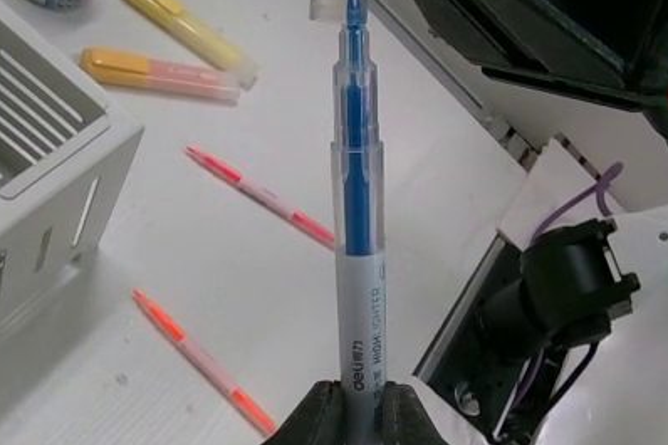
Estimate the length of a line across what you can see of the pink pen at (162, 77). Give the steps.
Physical size: about 11.8 cm
Edge pixels: (82, 61), (238, 92)
Size in pixels = sqrt((238 - 82)^2 + (92 - 61)^2) = 159 px
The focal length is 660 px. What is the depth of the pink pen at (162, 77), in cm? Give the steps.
Depth = focal length * physical size / size in pixels = 660 * 11.8 / 159 = 49.0 cm
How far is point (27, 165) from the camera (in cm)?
38.4
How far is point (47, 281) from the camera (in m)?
0.39
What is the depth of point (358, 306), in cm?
13.3
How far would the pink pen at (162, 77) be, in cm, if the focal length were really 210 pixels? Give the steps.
Depth = focal length * physical size / size in pixels = 210 * 11.8 / 159 = 15.6 cm
